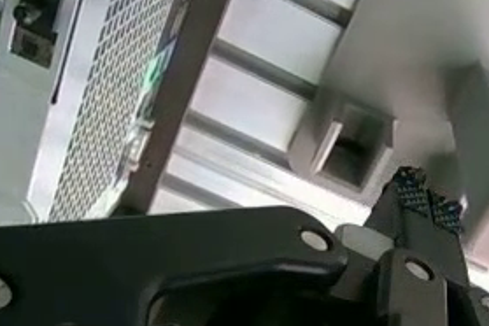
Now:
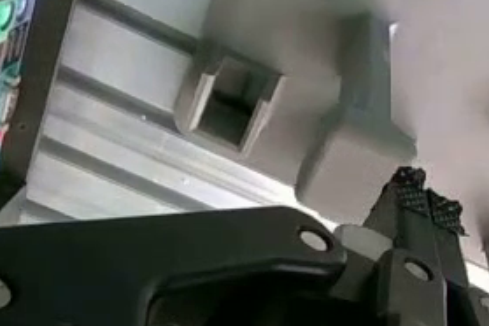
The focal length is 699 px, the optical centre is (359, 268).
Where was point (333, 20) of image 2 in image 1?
[444, 69]
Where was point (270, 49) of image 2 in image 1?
[385, 96]
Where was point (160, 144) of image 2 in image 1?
[271, 180]
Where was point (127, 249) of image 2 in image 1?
on the gripper
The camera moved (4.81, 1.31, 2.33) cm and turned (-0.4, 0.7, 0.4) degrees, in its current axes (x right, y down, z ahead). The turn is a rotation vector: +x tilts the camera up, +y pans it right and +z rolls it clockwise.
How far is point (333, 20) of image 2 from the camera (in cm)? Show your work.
Match in image 1: (444, 69)
Lens distortion: small
With the camera's turn undone = (444, 69) rotated by (0.4, -0.7, -0.4) degrees = (434, 63)
Parallax in x = 434 − 333 = 101 px
Pixels from centre = 434 − 359 = 75 px
Depth = (focal length × move right − pixels from centre × move ahead) / parallax = (699 × 4.81 − 75 × 2.33) / 101 = (3362.19 − 174.75) / 101 = 3187.44 / 101 = 31.6 cm
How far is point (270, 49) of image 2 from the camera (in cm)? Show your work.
Match in image 1: (385, 96)
Lens distortion: small
With the camera's turn undone = (385, 96) rotated by (0.4, -0.7, -0.4) degrees = (375, 91)
Parallax in x = 375 − 270 = 105 px
Pixels from centre = 375 − 359 = 16 px
Depth = (focal length × move right − pixels from centre × move ahead) / parallax = (699 × 4.81 − 16 × 2.33) / 105 = (3362.19 − 37.28) / 105 = 3324.91 / 105 = 31.7 cm
